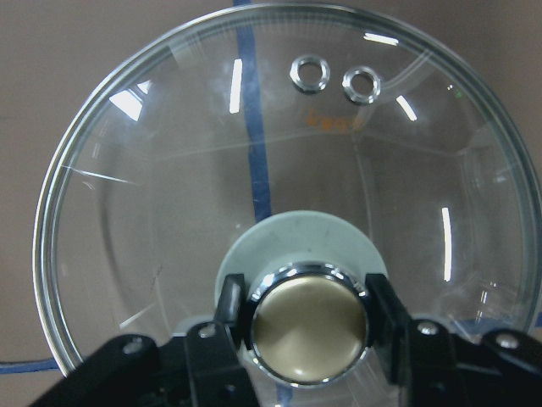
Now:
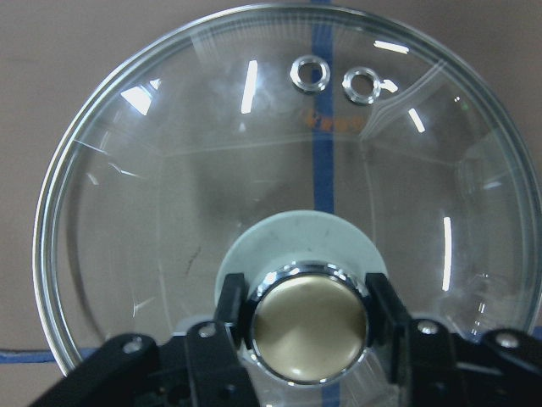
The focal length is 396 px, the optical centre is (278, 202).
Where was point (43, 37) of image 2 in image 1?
[31, 109]
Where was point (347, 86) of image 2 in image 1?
moved
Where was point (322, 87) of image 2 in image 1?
moved
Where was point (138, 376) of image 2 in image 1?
on the gripper
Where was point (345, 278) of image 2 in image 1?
moved
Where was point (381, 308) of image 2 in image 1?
on the gripper
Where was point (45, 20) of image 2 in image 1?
[32, 96]
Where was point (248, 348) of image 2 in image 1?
moved
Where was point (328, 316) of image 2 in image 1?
moved
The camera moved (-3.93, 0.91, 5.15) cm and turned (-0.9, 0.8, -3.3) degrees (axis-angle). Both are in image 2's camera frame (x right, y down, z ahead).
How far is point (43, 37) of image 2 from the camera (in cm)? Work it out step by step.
Match in image 1: (31, 109)
Lens distortion: small
With the camera's turn undone = (31, 109) rotated by (0.9, -0.8, 3.3) degrees = (28, 87)
Shift in y = 87 - 37 = 50 px
Pixels from centre = 87 - 202 = -115 px
Depth = (focal length × move down - pixels from centre × move ahead) / shift = (396 × 0.91 - (-115) × 5.15) / 50 = (360.36 - (-592.25)) / 50 = 952.61 / 50 = 19.1 cm
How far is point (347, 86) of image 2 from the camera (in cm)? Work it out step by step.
Match in image 1: it moved, so can't triangulate
Depth ≈ 18.6 cm
